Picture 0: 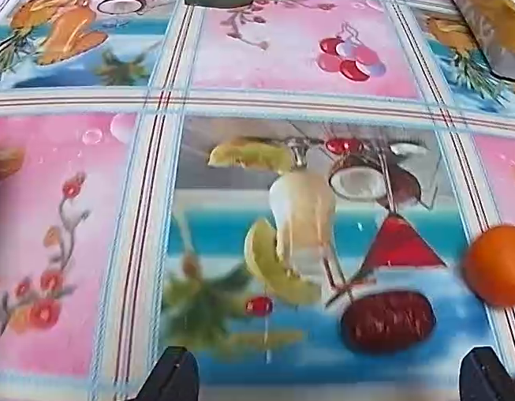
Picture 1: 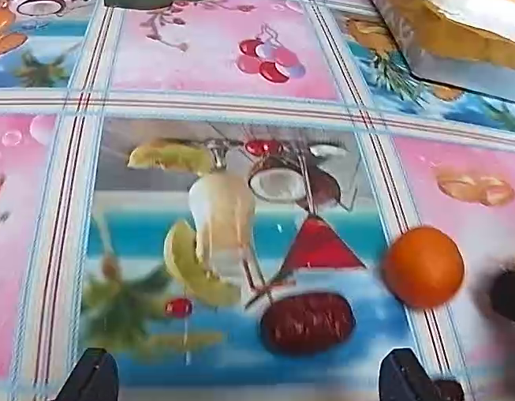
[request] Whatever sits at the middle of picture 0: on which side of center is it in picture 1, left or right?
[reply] left
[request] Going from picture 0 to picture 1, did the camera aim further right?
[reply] yes
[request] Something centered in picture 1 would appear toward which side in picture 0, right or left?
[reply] right
